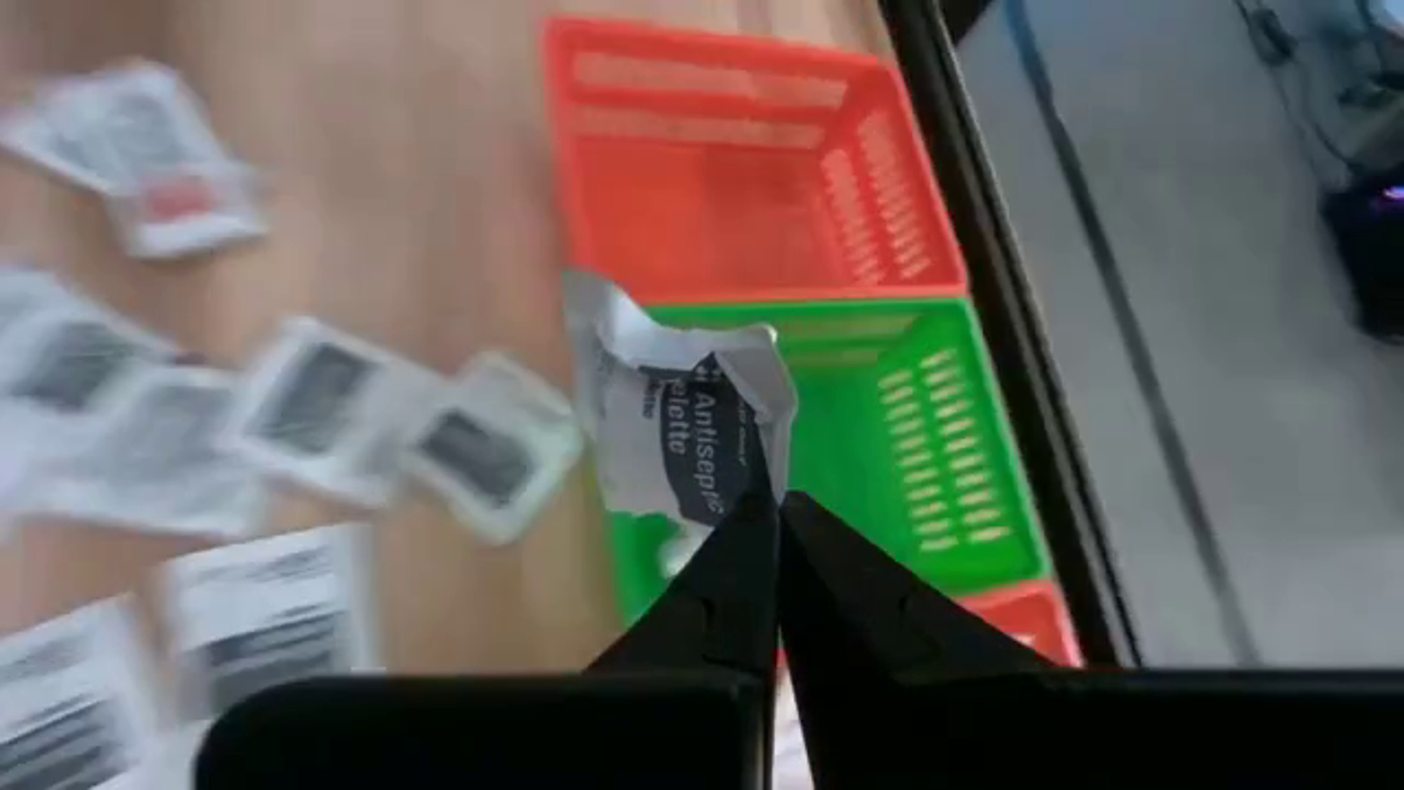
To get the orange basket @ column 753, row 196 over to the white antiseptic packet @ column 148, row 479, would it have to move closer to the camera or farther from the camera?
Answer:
Closer
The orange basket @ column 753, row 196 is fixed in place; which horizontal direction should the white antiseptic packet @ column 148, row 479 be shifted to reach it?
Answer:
Right
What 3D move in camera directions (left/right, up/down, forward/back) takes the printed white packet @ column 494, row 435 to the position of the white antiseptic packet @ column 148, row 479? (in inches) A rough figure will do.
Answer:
4 inches to the left, then 0 inches down, then 2 inches back
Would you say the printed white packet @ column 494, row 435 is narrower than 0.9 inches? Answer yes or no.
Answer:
No
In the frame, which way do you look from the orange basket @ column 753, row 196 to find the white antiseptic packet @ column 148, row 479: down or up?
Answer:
Down
